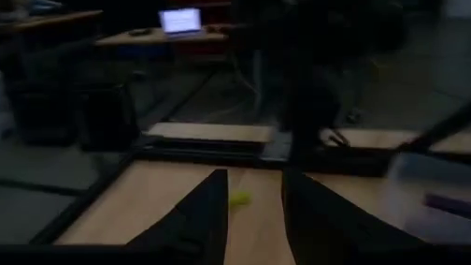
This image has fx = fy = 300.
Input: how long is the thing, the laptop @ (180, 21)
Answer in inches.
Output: In the real world, the longest dimension of the laptop @ (180, 21) is about 13.9 in.
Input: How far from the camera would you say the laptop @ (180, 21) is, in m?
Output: The laptop @ (180, 21) lies at roughly 2.655 m from the camera.
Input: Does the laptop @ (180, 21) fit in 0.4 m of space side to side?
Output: yep
